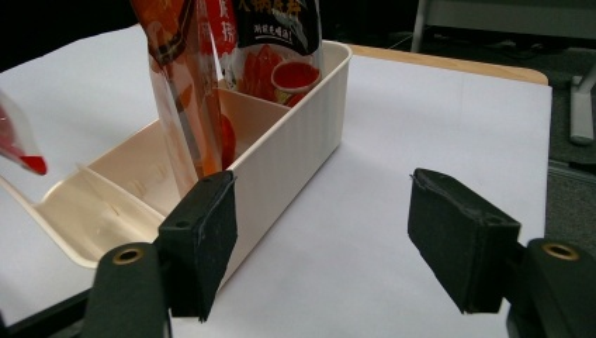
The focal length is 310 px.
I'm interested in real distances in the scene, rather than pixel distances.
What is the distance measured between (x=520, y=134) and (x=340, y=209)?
199 millimetres

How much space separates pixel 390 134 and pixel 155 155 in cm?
22.7

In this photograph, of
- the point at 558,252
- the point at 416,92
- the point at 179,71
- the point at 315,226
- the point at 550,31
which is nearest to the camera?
the point at 558,252

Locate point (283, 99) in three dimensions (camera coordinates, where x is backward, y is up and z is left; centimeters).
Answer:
(-24.8, 5.7, 1.2)

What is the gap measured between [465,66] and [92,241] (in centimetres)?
48.6

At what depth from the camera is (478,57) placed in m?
1.757

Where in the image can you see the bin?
[302, 133]

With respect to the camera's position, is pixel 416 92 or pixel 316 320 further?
pixel 416 92

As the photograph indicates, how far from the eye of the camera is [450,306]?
189 mm

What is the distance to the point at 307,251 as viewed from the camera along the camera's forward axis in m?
0.224

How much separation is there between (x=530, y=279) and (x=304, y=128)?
6.58 inches

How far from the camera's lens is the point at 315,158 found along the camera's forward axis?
25.4cm

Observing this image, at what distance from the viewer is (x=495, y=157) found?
27.7cm

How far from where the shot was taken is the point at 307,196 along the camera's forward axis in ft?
0.853

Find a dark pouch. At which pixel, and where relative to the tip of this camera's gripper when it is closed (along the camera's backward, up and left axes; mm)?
[280, 42], offset (-118, 102, 22)

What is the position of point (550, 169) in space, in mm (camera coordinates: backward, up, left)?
(-1150, -2, -959)

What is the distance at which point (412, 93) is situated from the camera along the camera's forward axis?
36.1 cm

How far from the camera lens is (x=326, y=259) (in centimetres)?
21.8

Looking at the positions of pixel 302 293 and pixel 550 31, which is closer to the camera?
pixel 302 293
